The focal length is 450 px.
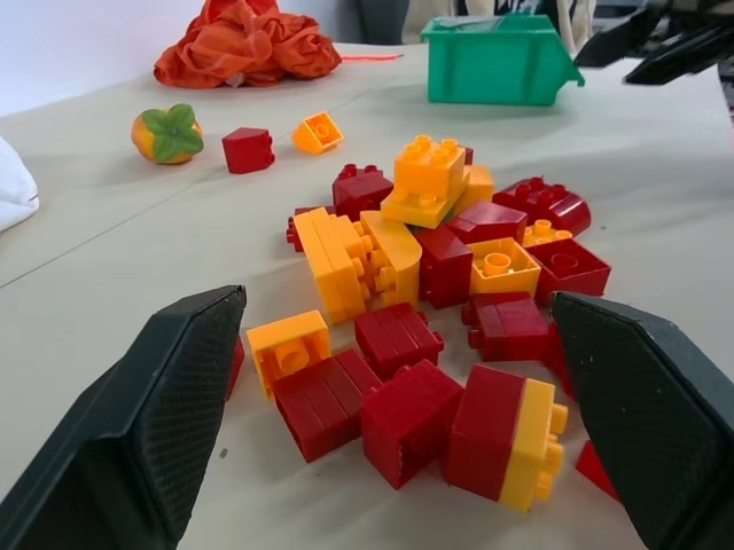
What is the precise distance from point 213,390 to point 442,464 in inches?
4.29

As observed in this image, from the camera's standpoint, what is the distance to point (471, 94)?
1.748 ft

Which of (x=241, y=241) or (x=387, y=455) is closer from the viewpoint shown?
(x=387, y=455)

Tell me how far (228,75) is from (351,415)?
1.976 ft

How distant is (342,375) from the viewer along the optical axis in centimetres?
17.9

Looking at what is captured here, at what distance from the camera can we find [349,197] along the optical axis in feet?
0.912

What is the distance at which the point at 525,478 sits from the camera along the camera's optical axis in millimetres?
140

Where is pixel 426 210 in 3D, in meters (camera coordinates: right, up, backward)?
(0.030, 0.034, -0.236)

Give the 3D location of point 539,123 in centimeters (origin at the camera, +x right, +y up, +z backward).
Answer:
(18.2, 16.3, -47.7)

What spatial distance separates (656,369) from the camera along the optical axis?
67 millimetres

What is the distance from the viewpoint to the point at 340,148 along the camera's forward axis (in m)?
0.431

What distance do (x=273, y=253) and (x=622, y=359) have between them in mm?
232

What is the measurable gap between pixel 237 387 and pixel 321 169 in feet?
0.794

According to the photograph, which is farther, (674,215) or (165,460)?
(674,215)

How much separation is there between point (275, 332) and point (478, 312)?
0.092 m

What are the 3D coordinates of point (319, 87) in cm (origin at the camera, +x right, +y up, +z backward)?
(-6.8, 27.0, -64.5)

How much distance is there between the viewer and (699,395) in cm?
6.1

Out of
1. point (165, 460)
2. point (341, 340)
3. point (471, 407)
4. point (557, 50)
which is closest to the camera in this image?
point (165, 460)

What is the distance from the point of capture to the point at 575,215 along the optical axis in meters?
0.275

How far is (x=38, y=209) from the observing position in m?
0.340

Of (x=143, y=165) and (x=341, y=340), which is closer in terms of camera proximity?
(x=341, y=340)

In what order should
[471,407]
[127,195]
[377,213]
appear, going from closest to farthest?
[471,407]
[377,213]
[127,195]

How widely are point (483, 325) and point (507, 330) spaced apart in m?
0.010
